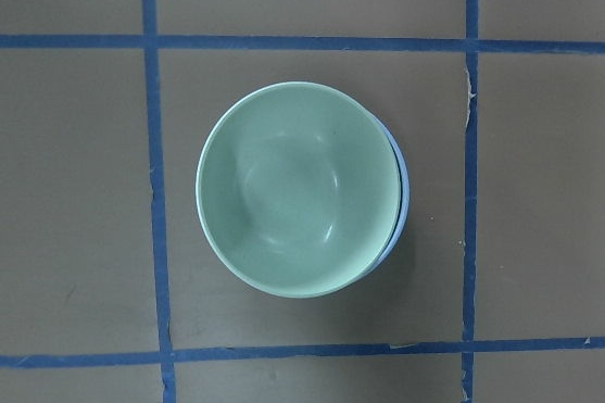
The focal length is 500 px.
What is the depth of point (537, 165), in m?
0.40
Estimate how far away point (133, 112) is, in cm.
37.6
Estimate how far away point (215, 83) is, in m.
0.38
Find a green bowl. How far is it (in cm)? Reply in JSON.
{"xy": [298, 183], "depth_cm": 37.9}
